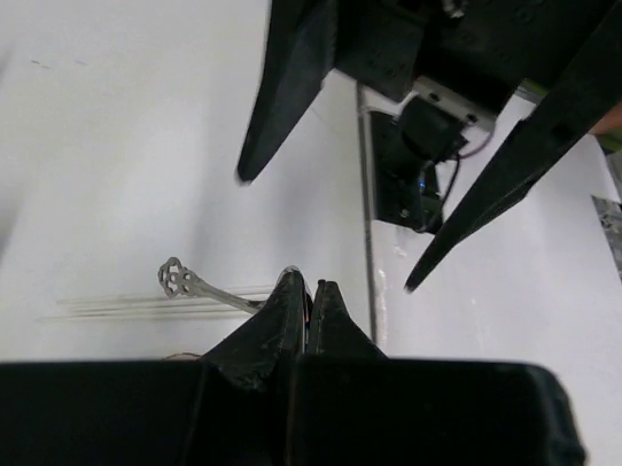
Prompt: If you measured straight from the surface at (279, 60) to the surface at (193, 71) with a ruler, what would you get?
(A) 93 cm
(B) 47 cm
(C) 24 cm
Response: (B) 47 cm

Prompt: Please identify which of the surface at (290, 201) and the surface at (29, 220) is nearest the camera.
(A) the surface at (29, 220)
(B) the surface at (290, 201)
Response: (A) the surface at (29, 220)

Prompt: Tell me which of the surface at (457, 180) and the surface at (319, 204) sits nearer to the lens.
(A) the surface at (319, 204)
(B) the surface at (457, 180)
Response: (A) the surface at (319, 204)

